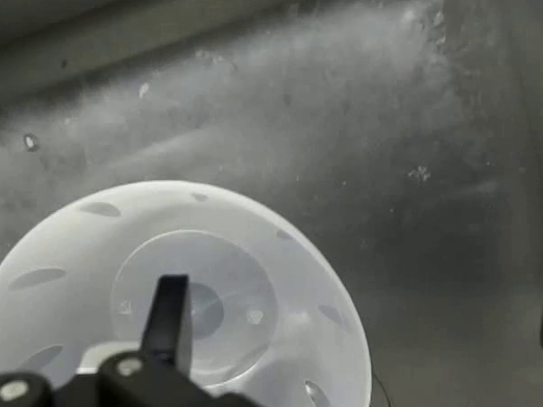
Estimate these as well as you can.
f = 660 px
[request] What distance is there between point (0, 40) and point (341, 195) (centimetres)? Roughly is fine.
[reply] 20
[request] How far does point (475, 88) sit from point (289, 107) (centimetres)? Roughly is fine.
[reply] 10
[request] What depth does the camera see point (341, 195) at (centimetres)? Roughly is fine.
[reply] 39
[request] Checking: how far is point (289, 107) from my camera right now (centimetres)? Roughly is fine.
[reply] 38
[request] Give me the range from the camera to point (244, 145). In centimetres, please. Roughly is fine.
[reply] 38
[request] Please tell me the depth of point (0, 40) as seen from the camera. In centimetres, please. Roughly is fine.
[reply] 34
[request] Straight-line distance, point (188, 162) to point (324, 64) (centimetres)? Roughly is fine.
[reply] 10
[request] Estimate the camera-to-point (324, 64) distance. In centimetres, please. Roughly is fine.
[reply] 37
